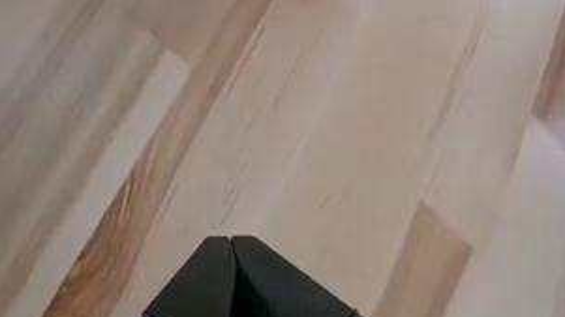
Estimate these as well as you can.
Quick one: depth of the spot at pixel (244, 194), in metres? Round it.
The z-distance from the camera to the spot at pixel (244, 194) is 0.18m.
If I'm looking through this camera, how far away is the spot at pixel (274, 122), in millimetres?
The spot at pixel (274, 122) appears at a camera distance of 188mm.
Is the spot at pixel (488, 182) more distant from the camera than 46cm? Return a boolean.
false
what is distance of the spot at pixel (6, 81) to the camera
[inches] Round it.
Relative to the camera, the spot at pixel (6, 81) sits at a depth of 5in.
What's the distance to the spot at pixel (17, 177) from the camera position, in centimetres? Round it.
From the viewpoint of this photo, the spot at pixel (17, 177) is 14cm away.
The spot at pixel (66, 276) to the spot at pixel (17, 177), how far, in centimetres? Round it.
The 3D distance between the spot at pixel (66, 276) and the spot at pixel (17, 177) comes to 3cm.
